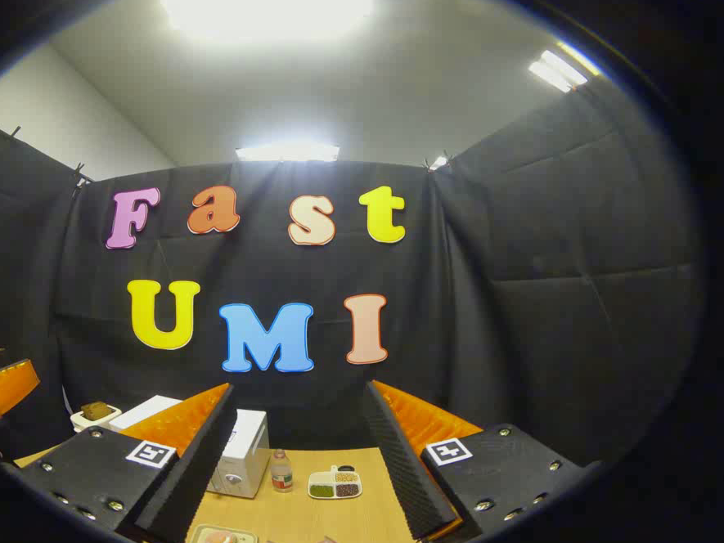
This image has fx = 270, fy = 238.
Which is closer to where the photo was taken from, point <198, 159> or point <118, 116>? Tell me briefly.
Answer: Point <118, 116>.
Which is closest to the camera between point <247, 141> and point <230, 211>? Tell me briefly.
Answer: Should be point <230, 211>.
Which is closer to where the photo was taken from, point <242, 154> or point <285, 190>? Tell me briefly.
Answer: Point <285, 190> sits closer.
